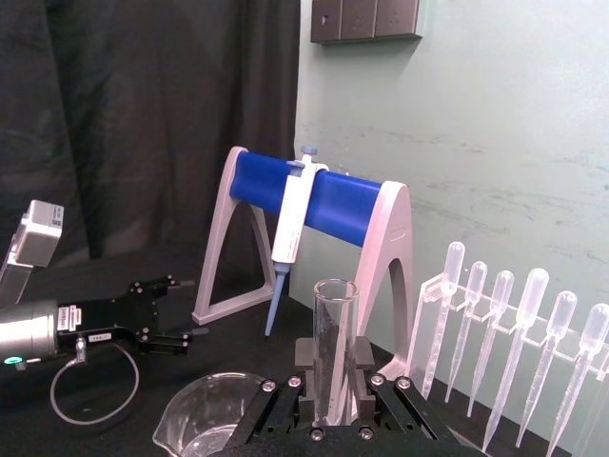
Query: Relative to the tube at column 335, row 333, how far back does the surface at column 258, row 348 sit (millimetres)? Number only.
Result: 419
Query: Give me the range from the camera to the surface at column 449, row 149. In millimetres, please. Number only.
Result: 726
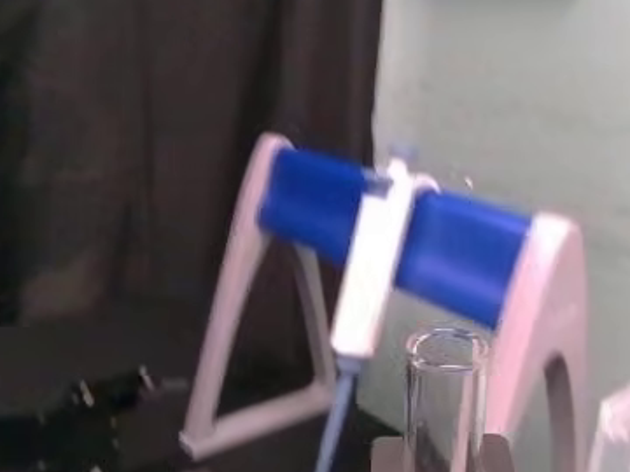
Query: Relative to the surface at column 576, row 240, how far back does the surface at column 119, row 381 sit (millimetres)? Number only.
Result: 116
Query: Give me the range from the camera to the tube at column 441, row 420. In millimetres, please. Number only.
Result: 134
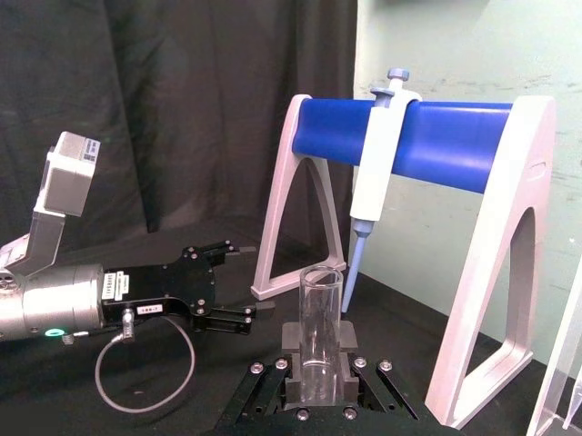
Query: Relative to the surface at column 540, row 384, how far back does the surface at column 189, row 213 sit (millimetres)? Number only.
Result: 438
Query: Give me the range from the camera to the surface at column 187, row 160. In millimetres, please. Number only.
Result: 756
